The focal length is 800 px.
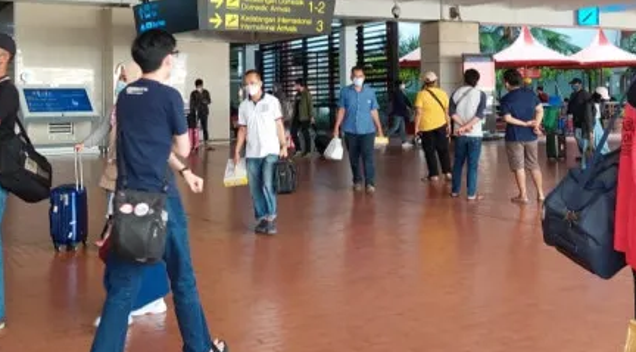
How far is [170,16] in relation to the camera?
12919mm

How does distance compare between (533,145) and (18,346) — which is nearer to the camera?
(18,346)

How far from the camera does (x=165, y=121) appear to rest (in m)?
3.47

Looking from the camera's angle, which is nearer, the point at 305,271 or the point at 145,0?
the point at 305,271

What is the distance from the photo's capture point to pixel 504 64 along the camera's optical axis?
2329cm

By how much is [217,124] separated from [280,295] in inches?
610

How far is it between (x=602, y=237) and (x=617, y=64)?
22.2 m

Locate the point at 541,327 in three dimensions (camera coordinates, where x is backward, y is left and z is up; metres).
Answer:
(-4.74, -1.26, -0.86)

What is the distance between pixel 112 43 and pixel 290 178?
11.4 m

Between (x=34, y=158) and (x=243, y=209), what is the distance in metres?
5.06

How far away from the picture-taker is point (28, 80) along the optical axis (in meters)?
17.4

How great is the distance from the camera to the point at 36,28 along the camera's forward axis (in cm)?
1718

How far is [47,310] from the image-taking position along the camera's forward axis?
4.97 meters

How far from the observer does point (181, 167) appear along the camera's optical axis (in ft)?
12.8

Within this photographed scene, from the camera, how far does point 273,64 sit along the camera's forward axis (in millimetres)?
27725

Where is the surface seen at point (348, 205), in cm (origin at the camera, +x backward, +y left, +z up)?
(-982, -36, -35)

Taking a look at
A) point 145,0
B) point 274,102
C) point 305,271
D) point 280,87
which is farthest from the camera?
point 280,87

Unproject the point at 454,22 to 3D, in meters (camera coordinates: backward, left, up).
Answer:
(-21.95, -3.67, 4.16)

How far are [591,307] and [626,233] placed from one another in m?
2.65

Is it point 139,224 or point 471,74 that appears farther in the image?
point 471,74

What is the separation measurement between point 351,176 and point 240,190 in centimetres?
264

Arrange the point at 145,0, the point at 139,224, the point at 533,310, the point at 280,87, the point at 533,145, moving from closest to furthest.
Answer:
the point at 139,224 < the point at 533,310 < the point at 533,145 < the point at 145,0 < the point at 280,87

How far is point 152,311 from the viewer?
4.89m
